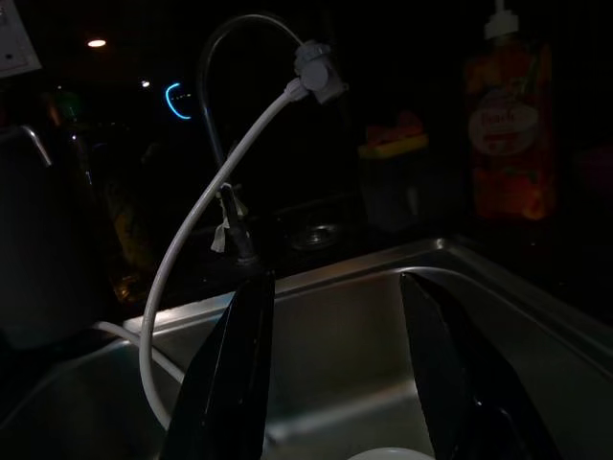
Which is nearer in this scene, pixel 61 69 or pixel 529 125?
pixel 529 125

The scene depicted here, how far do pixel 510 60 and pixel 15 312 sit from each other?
0.58m

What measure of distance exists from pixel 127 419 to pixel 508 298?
17.21 inches

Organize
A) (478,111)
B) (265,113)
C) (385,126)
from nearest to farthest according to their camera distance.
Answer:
(265,113) → (478,111) → (385,126)

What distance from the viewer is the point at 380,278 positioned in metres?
0.48

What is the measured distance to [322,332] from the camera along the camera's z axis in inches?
19.11

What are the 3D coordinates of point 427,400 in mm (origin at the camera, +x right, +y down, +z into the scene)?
(28, 38, 85)

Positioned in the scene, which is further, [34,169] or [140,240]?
[140,240]

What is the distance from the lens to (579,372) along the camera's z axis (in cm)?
28.5

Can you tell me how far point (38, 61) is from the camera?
0.48 metres

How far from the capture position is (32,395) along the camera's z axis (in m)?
0.40

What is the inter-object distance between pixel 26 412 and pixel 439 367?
0.45 metres

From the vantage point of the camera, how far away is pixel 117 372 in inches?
17.74

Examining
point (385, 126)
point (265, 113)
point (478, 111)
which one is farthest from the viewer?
point (385, 126)

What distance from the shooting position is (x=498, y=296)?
37.7 cm

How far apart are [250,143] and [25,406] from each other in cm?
34.2

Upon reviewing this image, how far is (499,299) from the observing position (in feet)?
1.23

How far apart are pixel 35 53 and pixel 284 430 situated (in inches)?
22.17

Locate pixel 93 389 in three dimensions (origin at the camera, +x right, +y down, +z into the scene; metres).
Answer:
(-0.237, 0.185, 0.437)

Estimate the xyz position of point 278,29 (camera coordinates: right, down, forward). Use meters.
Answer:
(-0.025, -0.206, 0.403)

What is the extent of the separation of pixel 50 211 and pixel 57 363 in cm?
17.7

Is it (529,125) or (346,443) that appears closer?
(529,125)

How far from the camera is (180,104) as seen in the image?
517mm
